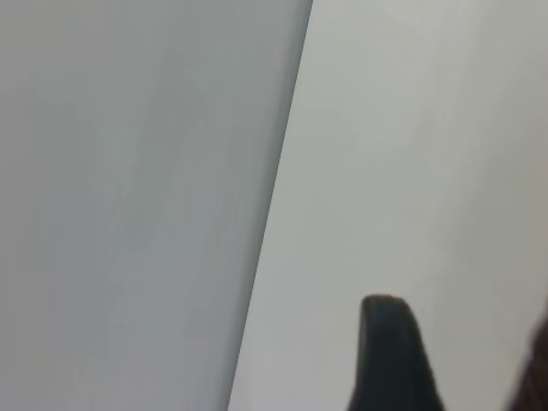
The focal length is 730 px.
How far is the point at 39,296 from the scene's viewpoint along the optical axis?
59.4 centimetres

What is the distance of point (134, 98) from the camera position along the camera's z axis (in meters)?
0.606

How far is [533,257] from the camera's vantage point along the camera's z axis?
0.524m

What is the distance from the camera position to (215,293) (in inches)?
27.97

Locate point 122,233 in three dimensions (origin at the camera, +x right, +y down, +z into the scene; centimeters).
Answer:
(-13.1, 2.4, 62.9)

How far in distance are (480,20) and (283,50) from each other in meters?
0.197

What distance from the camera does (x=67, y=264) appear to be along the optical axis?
603 millimetres

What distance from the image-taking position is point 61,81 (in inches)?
22.13

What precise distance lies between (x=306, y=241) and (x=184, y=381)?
0.190m

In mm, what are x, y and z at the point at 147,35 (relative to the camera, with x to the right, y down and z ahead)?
(-105, -141, 601)

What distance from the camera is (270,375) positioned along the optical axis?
2.151 ft

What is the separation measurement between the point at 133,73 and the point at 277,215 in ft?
0.597

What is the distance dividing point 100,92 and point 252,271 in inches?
9.35

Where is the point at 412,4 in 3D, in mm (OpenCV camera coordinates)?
(114, -167, 604)

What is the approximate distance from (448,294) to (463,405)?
81mm

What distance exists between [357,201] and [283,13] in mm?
200

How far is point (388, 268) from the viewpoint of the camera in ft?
1.946

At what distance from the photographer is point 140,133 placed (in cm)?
61.7
